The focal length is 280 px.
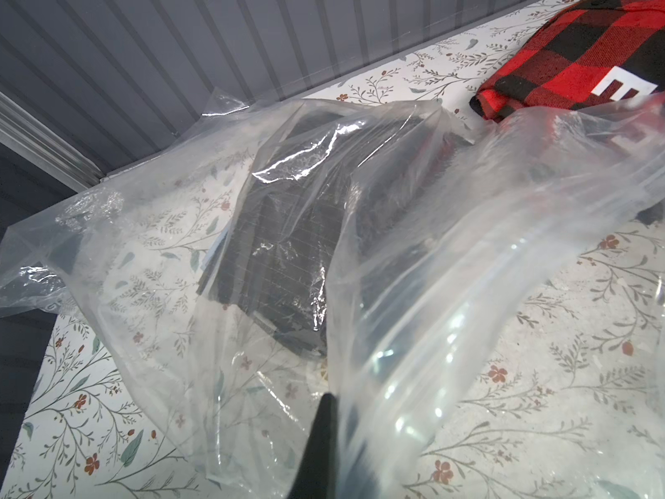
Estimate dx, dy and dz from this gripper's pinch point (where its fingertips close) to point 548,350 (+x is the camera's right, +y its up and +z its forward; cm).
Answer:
(18.6, -3.2, 14.5)

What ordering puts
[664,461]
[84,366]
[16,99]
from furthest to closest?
[16,99] > [84,366] > [664,461]

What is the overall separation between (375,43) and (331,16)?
0.289ft

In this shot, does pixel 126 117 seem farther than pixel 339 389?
Yes

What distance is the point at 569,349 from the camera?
0.237m

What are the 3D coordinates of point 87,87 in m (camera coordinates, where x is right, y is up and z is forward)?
(-0.402, 0.248, 0.458)

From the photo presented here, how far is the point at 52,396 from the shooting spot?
0.359 metres

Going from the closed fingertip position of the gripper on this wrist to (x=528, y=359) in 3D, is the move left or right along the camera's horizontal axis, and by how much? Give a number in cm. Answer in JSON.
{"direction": "right", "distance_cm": 17.0}

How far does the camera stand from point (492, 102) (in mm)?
336

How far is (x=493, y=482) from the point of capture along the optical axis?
0.701 ft

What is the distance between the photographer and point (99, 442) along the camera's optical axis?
313mm

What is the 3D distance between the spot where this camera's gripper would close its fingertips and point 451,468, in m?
0.196

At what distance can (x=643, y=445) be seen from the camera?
0.659ft

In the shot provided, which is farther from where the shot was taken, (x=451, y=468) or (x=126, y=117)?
(x=126, y=117)

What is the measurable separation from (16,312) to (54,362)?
11.1 cm

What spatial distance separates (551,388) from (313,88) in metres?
0.519

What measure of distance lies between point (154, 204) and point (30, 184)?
0.233 m

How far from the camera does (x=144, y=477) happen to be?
11.20 inches

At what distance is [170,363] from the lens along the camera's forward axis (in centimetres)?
32.3

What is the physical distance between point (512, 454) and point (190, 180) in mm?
521

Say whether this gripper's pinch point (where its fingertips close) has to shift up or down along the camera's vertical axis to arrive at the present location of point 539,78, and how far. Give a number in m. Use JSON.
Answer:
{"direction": "up", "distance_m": 0.232}

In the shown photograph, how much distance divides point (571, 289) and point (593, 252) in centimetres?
4.4

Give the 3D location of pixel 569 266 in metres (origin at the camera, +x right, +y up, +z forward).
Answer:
(0.226, -0.015, 0.265)

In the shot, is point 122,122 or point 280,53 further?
point 122,122

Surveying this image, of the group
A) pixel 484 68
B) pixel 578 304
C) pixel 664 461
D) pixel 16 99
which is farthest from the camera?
pixel 16 99

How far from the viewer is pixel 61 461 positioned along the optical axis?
31.6cm

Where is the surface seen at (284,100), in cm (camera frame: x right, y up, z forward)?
(-8.8, 25.4, 51.1)
